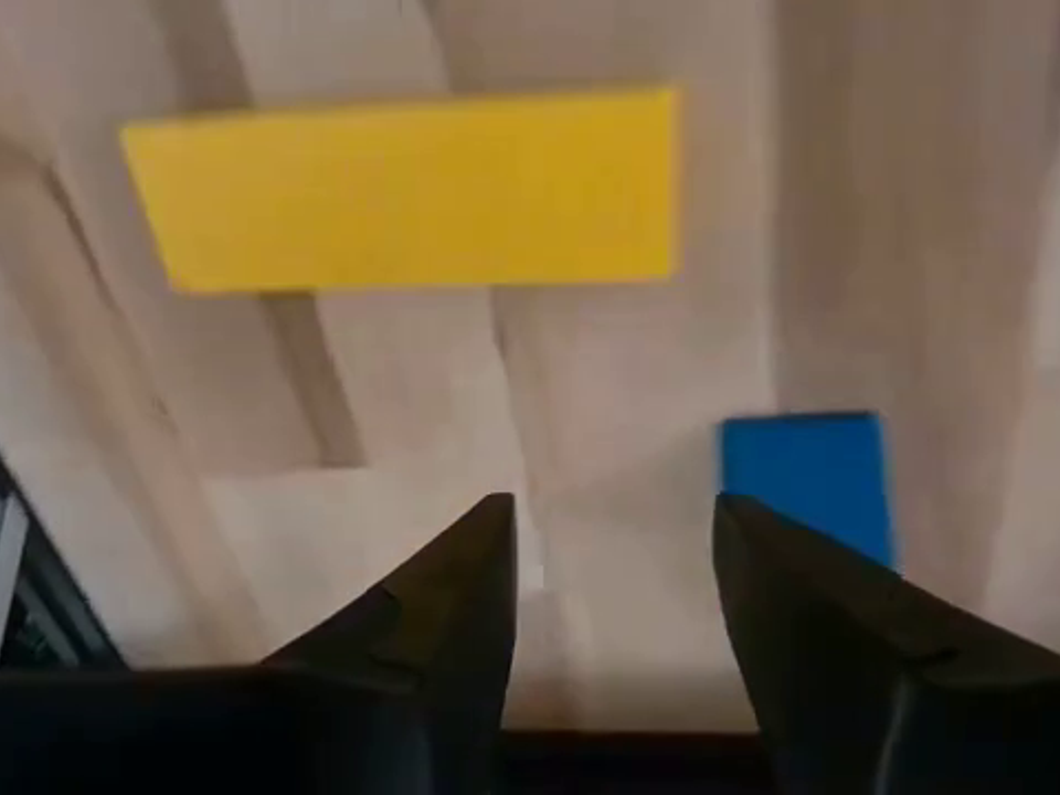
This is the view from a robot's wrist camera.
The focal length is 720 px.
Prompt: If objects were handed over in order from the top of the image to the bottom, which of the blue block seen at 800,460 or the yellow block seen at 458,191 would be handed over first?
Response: the yellow block

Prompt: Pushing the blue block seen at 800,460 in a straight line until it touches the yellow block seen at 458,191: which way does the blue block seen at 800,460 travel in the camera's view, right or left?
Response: left

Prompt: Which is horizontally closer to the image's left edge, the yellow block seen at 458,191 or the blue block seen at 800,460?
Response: the yellow block

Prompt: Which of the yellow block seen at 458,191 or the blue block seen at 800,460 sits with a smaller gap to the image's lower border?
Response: the blue block

